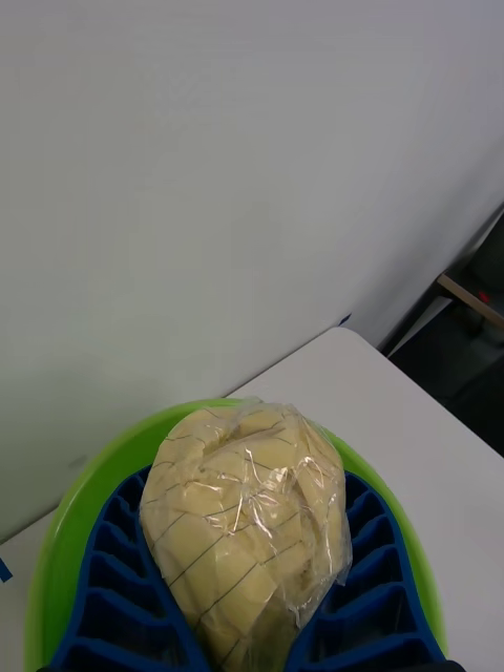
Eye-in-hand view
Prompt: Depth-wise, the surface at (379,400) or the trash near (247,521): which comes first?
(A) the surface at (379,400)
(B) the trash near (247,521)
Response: (B) the trash near (247,521)

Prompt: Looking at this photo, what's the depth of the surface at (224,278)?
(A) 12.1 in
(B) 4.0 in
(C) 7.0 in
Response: (A) 12.1 in

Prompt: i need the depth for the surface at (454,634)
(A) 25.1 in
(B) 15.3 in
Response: (B) 15.3 in

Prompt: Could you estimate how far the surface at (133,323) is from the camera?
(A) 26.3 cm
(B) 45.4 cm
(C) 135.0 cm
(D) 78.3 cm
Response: (A) 26.3 cm

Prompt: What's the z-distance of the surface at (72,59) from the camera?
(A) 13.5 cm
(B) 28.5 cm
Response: (A) 13.5 cm

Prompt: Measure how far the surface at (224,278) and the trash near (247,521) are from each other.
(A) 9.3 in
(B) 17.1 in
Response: (A) 9.3 in

